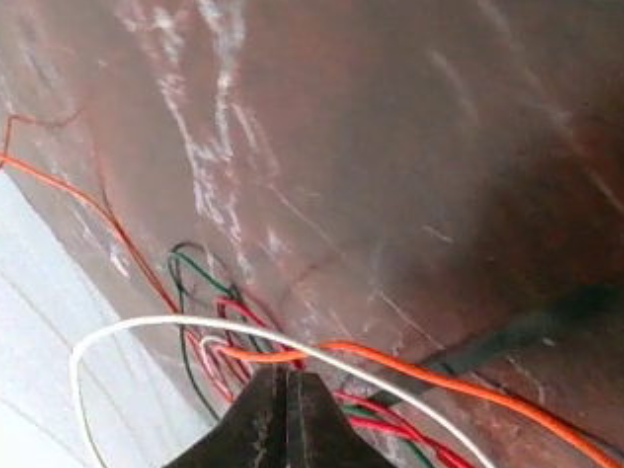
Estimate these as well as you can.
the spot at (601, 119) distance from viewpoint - 3.2in.
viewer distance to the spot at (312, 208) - 6.2in.
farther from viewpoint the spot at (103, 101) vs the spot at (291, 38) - The spot at (103, 101).
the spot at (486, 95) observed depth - 3.7in.
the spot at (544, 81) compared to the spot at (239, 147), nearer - The spot at (544, 81).
